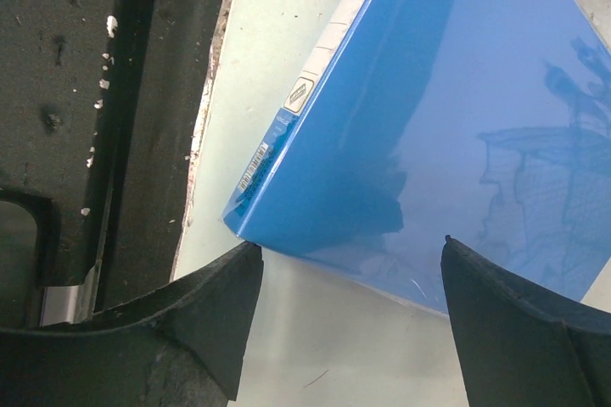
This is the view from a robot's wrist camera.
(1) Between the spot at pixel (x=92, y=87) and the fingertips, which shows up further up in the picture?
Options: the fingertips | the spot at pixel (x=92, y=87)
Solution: the spot at pixel (x=92, y=87)
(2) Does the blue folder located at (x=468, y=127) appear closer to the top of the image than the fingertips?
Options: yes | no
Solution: yes
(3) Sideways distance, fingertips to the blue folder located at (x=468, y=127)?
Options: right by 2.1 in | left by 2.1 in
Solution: right by 2.1 in
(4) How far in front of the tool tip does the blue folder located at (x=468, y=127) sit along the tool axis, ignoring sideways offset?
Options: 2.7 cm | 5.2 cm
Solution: 5.2 cm
